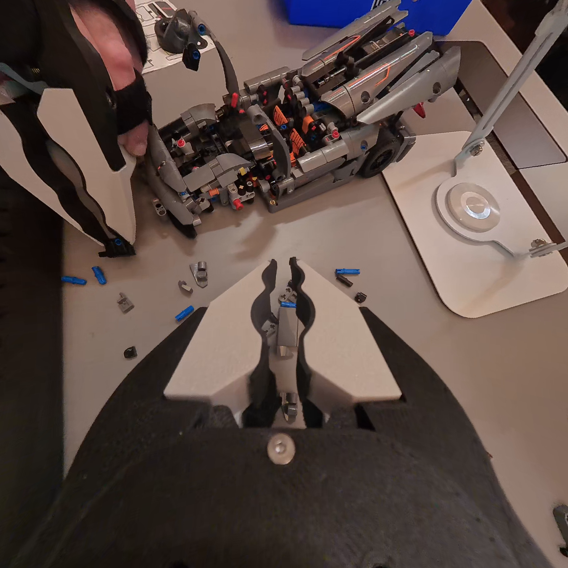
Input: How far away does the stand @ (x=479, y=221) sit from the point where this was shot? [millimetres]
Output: About 258 millimetres.
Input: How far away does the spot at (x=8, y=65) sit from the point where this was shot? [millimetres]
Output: About 112 millimetres.
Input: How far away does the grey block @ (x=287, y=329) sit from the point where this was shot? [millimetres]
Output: About 200 millimetres.
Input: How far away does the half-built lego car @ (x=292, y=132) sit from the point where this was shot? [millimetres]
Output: About 233 millimetres.
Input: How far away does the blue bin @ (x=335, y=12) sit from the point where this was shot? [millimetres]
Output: About 337 millimetres.
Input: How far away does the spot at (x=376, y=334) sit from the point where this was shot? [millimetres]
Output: About 82 millimetres.
